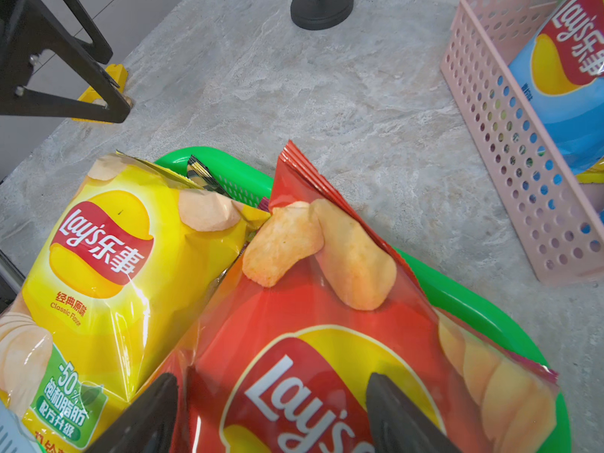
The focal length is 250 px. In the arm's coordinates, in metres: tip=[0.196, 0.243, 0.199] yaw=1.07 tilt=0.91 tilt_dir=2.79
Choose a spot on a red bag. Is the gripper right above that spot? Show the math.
Red bag: pixel (312, 314)
Where the gripper would land: (273, 384)
Offset right in the picture ≈ 0.015 m
Offset up in the picture ≈ 0.022 m
Picture right, in the arm's axes = (cos(yaw), sin(yaw)) = (cos(1.07), sin(1.07)) = (0.480, 0.877)
Picture up, in the arm's axes = (-sin(yaw), cos(yaw)) = (-0.877, 0.480)
Move = offset right × picture right + offset up × picture up = 0.015 × (0.480, 0.877) + 0.022 × (-0.877, 0.480) = (-0.012, 0.024) m
Target = tip + move = (0.196, 0.243) + (-0.012, 0.024) = (0.184, 0.267) m
Length of the move = √((-0.012)² + 0.024²) = 0.027 m
Lined up (within 0.02 m)? 0.027 ≥ 0.02, so no
